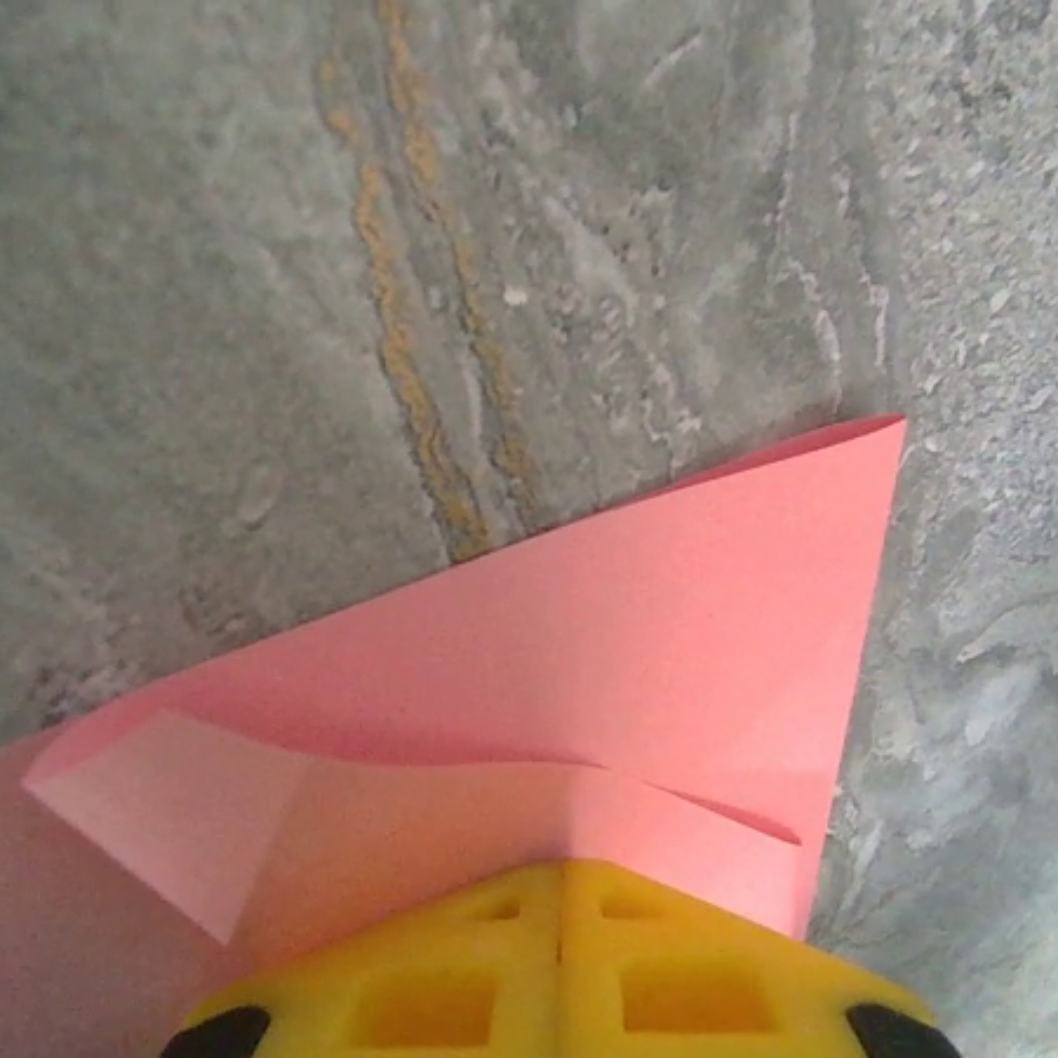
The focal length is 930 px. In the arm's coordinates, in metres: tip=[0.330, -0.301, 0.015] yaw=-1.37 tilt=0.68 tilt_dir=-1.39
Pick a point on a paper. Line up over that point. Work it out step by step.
Paper: pixel (624, 687)
Spot straight below the gripper: (546, 908)
Gap right in the image ≈ 0.009 m
Gap up in the image ≈ 0.024 m
Image right, in the arm's axes = (cos(yaw), sin(yaw)) = (cos(-1.37), sin(-1.37)) = (0.199, -0.980)
Image up, in the arm's axes = (-sin(yaw), cos(yaw)) = (0.980, 0.199)
Move = gap right × image right + gap up × image up = 0.009 × (0.199, -0.980) + 0.024 × (0.980, 0.199) = (0.025, -0.004) m
Goal = tip + move = (0.330, -0.301) + (0.025, -0.004) = (0.355, -0.305) m
Length of the move = √(0.025² + (-0.004)²) = 0.025 m
Lined up before the move (within 0.02 m)? 0.025 ≥ 0.02, so no
